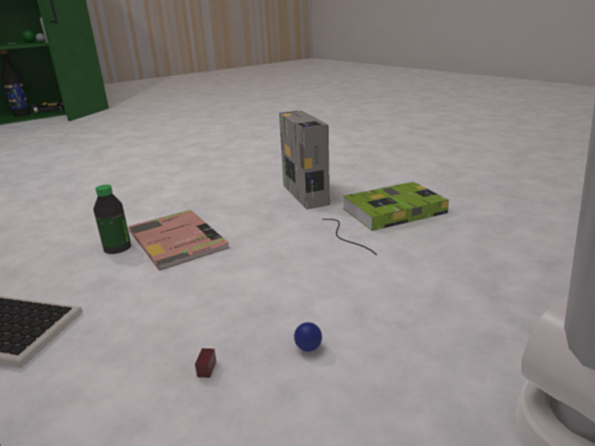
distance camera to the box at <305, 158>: 1037 mm.
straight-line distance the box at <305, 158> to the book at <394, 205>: 222 mm.
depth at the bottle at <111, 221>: 904 mm.
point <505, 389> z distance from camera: 571 mm.
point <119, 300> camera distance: 783 mm.
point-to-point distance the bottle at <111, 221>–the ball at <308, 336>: 494 mm.
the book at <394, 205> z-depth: 1009 mm.
